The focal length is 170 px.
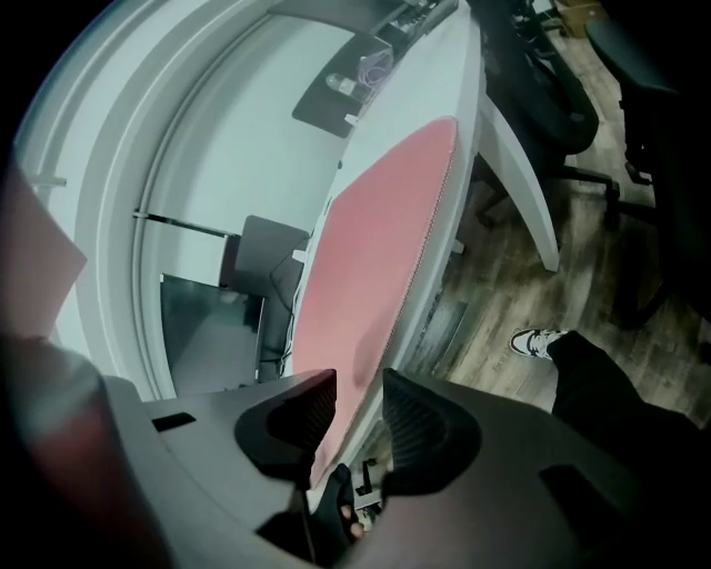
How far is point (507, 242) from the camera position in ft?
2.093

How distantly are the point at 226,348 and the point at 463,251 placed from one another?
1184 millimetres

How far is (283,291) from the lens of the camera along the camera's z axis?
0.630 m

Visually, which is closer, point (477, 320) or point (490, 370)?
point (490, 370)

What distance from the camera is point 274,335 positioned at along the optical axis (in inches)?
26.01

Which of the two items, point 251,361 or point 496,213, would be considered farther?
point 496,213

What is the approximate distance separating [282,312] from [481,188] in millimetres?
1245

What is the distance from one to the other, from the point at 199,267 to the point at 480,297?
4.798ft

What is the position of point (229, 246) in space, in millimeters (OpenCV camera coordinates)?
(-666, -212, 750)

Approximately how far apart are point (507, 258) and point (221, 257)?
4.650 ft

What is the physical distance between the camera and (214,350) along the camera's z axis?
0.464 meters

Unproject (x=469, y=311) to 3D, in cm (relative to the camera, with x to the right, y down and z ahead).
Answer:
(56.4, 12.5, 75.8)

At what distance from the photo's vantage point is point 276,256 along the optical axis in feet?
1.914

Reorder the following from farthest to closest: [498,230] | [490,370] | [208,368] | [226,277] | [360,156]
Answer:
[226,277]
[498,230]
[490,370]
[208,368]
[360,156]

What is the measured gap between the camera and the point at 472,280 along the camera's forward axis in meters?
0.774

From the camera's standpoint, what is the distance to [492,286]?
0.674 m

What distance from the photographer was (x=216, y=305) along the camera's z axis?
0.436 metres

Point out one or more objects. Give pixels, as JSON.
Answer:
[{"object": "black office chair", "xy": [556, 99]}]
